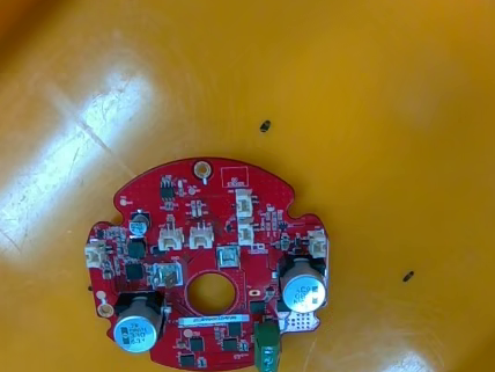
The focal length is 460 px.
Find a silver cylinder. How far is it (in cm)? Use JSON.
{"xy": [138, 328], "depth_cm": 16.2}
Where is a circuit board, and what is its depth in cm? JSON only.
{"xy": [143, 276], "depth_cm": 17.4}
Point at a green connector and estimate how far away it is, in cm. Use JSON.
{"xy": [266, 338], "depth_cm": 17.4}
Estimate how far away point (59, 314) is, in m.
0.18
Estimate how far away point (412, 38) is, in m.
0.17
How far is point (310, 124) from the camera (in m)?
0.17
